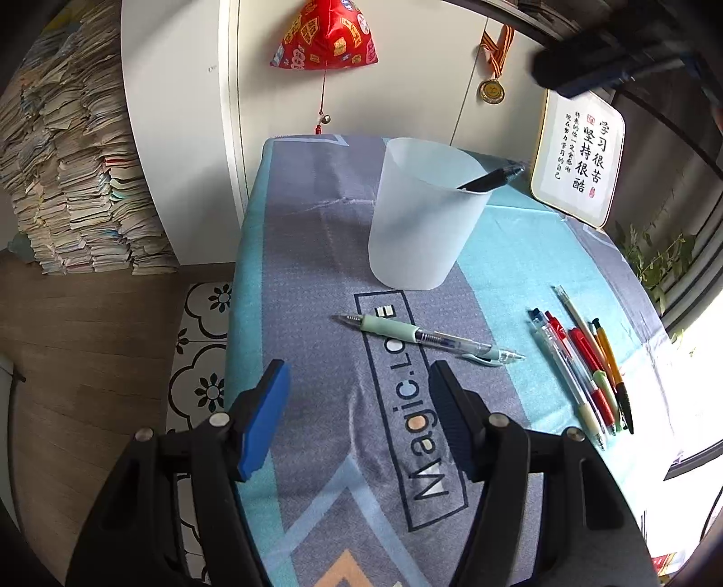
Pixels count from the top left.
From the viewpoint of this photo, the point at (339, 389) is 0.157 m away.
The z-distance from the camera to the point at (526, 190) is 0.372 m.
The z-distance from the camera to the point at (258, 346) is 0.165 m.
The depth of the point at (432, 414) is 0.154 m.
